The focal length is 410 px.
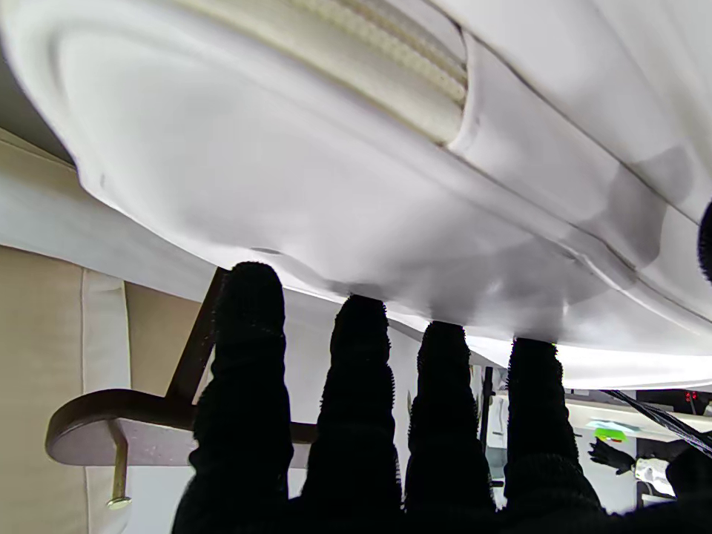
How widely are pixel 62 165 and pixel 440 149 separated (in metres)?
0.393

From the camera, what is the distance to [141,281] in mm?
414

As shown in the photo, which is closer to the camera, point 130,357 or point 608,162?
point 608,162

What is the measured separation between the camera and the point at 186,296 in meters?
0.451

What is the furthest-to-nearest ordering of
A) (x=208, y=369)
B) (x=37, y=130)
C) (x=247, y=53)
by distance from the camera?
(x=37, y=130)
(x=208, y=369)
(x=247, y=53)

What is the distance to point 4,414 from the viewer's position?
31.8 centimetres

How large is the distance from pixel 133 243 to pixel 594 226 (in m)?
0.415

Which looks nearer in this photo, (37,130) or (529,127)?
(529,127)

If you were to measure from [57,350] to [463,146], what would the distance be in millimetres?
380

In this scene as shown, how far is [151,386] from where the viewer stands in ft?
1.314

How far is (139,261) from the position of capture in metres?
0.413

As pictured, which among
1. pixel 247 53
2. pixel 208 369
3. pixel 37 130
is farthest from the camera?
pixel 37 130

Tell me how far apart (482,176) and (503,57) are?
2.6 cm

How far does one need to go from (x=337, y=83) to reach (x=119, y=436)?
0.210 m

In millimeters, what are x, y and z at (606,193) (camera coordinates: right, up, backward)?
(62, 18, -94)

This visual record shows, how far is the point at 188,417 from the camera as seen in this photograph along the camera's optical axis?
0.234 m

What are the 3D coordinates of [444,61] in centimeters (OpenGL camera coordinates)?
(1.8, 4.3, -8.1)

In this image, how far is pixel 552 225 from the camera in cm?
9.5

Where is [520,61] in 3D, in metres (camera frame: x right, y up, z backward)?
(0.036, 0.045, -0.084)

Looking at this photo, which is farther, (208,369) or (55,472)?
(55,472)

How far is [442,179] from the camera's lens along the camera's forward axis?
0.293ft

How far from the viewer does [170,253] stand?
0.441 meters

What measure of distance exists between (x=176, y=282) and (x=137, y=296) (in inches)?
1.62
